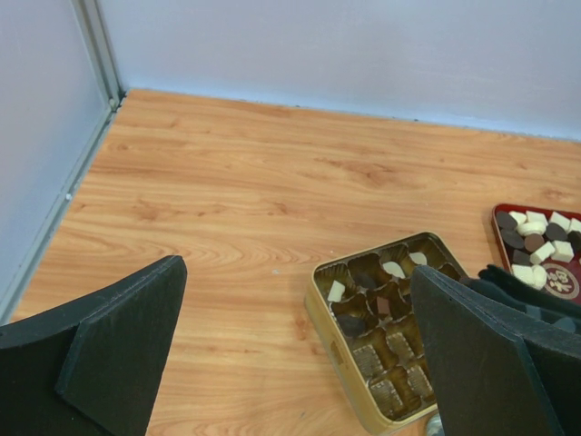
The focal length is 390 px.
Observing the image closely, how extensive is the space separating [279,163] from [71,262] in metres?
0.321

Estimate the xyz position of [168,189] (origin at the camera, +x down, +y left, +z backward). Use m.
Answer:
(-0.041, 0.176, -0.570)

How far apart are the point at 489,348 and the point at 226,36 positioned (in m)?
0.663

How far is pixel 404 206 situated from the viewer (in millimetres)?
591

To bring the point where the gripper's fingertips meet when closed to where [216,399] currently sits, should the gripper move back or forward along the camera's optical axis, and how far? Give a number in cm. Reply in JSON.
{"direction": "forward", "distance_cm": 25.2}

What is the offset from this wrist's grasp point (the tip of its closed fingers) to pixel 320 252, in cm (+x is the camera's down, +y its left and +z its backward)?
(2.6, -3.7, -37.6)

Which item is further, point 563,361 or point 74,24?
point 74,24

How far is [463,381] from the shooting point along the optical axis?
0.098 metres

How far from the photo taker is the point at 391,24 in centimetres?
61.6

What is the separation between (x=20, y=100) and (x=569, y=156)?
882 millimetres

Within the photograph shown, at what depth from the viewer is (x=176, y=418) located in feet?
1.268

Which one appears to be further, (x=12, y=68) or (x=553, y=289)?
(x=553, y=289)

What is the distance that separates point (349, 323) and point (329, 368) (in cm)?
5.3

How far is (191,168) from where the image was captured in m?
0.599

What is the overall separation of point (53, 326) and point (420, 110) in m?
0.747

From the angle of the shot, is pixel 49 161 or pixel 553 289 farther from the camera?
pixel 49 161

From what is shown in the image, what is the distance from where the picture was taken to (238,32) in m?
0.638

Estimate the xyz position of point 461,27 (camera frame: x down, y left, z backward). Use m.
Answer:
(-0.302, -0.272, -0.614)

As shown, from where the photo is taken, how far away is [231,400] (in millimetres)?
401

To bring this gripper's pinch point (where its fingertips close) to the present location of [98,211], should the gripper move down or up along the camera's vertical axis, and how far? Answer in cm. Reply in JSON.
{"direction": "up", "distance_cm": 2.9}

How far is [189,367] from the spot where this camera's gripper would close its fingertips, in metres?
0.322

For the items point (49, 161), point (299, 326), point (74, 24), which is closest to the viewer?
point (299, 326)

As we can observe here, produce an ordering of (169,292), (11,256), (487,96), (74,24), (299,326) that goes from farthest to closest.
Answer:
1. (487,96)
2. (74,24)
3. (11,256)
4. (299,326)
5. (169,292)

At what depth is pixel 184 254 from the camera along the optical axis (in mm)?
504

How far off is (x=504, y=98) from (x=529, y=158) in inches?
4.66

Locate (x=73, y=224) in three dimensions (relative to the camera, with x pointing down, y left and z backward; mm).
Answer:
(9, 284, -518)

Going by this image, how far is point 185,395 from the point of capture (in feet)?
1.312
